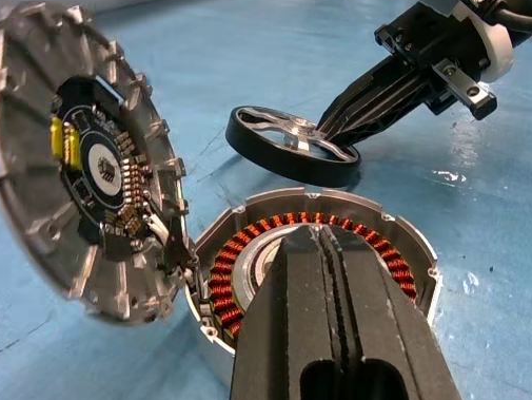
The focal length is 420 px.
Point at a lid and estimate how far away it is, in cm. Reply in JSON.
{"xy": [87, 179], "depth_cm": 11.2}
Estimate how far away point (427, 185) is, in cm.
25.9
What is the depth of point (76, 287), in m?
0.091
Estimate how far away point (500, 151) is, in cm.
29.6
